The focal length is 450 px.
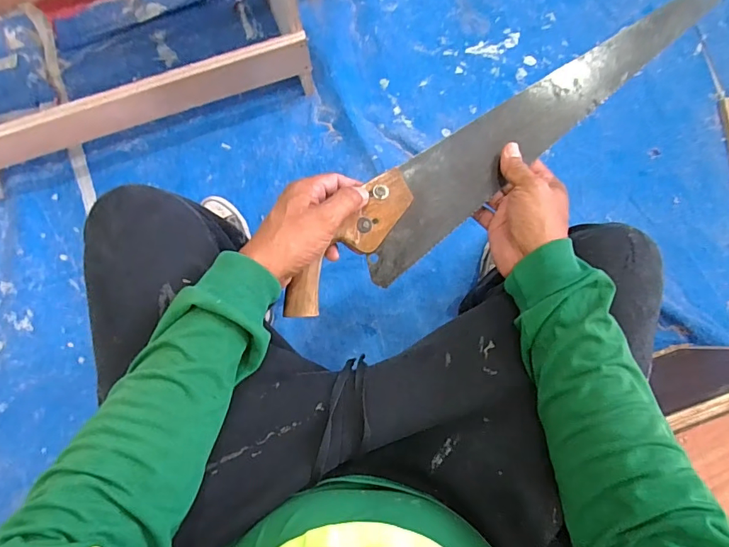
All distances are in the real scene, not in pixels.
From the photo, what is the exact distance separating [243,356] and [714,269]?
0.992 m

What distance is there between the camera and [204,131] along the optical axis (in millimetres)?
968

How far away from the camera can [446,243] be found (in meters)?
0.953

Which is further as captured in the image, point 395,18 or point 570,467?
point 395,18

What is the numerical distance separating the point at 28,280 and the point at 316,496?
2.705ft

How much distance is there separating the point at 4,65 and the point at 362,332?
2.919 ft

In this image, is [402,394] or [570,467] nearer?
[570,467]

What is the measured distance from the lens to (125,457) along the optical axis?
0.329 m

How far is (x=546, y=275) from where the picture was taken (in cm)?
39.0

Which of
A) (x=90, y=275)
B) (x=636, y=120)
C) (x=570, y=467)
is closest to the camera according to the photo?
(x=570, y=467)

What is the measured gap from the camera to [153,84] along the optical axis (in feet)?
2.577

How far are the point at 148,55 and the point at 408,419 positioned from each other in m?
0.945

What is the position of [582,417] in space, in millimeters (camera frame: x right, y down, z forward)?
(178, 118, 350)

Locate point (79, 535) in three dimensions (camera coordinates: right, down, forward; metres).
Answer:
(-0.186, 0.173, 0.302)

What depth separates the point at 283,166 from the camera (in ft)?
3.164

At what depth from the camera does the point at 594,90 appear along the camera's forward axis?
1.543 feet

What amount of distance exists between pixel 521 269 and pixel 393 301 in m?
0.538

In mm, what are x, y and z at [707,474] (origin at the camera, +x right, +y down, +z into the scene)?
(458, 269, 558)

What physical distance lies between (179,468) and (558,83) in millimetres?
508

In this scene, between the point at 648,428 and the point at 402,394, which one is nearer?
the point at 648,428

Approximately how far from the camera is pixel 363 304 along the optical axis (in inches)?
36.71

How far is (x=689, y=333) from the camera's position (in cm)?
87.5

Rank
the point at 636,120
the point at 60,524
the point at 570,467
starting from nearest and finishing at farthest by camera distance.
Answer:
the point at 60,524
the point at 570,467
the point at 636,120
